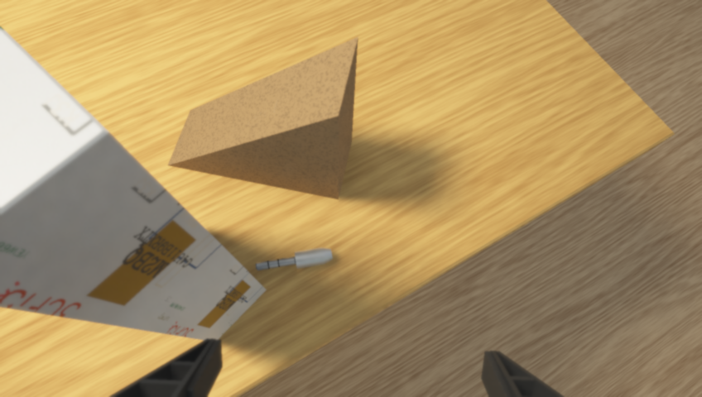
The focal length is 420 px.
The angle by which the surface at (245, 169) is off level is 90°.
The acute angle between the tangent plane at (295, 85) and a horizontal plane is 40°.
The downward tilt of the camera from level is 68°.
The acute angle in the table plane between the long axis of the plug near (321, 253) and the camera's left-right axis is 10°.
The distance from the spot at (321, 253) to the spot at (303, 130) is 0.104 m.
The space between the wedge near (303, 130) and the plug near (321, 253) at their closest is 0.043 m.
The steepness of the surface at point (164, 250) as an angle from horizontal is 90°.
